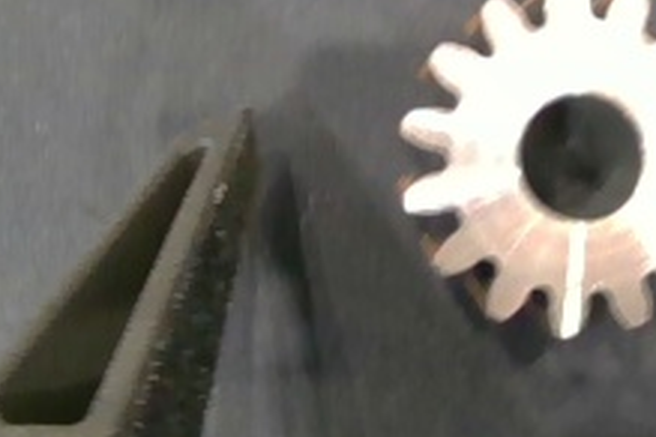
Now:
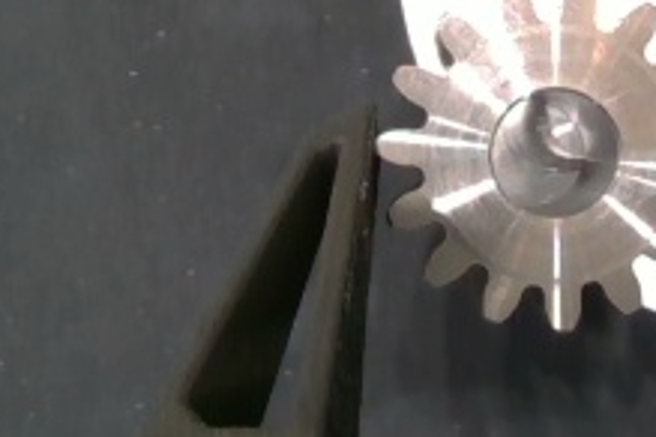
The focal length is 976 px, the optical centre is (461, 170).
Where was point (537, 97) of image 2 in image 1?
moved
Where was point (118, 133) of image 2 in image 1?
[628, 422]
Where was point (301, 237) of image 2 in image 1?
on the gripper
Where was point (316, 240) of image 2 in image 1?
on the gripper
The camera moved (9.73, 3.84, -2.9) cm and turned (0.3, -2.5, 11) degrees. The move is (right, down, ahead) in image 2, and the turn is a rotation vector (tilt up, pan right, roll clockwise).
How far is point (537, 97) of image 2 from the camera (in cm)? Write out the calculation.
Same point in image 1: it moved, so can't triangulate
Depth by eye ≈ 11.3 cm
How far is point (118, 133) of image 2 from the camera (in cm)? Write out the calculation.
Same point in image 1: (628, 422)
Lens distortion: small
Corrected for the turn = (628, 422) rotated by (-0.3, 2.5, -11) degrees = (718, 389)
Shift in x = 718 − 118 = 600 px
Pixels from centre = 718 − 461 = 257 px
Depth = (focal length × move right − pixels from centre × move ahead) ÷ shift = (976 × 9.73 − 257 × (-2.9)) ÷ 600 = (9496.48 − (-745.3)) ÷ 600 = 10241.78 ÷ 600 = 17.1 cm
